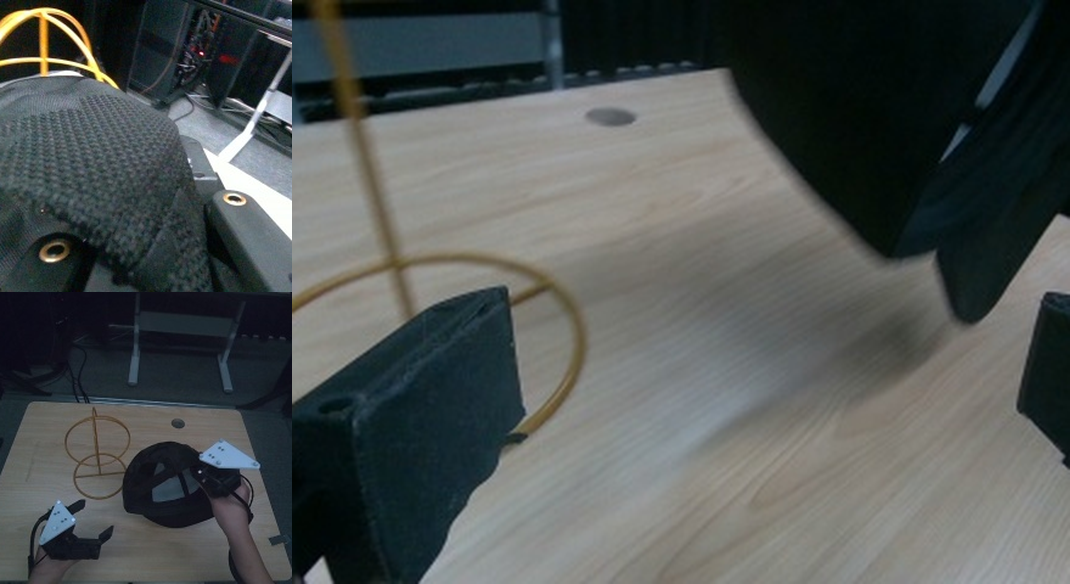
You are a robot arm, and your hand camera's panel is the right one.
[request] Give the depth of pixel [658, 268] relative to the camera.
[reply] From the lens, pixel [658, 268] is about 346 millimetres away.
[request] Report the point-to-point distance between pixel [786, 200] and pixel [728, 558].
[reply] The distance from pixel [786, 200] to pixel [728, 558] is 302 millimetres.
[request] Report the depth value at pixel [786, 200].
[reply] Pixel [786, 200] has a depth from the camera of 434 millimetres.
